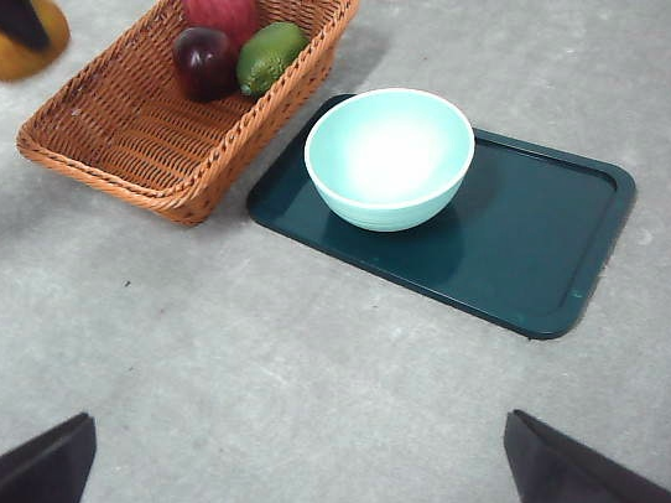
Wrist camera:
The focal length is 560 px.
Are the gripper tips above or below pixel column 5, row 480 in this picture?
above
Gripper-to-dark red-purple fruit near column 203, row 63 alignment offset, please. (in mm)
left 84 mm and up 84 mm
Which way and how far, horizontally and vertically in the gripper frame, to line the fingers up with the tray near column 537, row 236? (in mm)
right 171 mm and down 34 mm
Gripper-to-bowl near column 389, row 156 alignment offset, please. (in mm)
right 72 mm and up 14 mm
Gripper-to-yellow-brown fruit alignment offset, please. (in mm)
left 161 mm and up 90 mm
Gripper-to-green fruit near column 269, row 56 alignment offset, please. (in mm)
left 26 mm and up 90 mm
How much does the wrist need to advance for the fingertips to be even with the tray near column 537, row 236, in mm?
287 mm
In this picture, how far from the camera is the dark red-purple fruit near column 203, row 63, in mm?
491 mm
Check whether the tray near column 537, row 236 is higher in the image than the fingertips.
yes
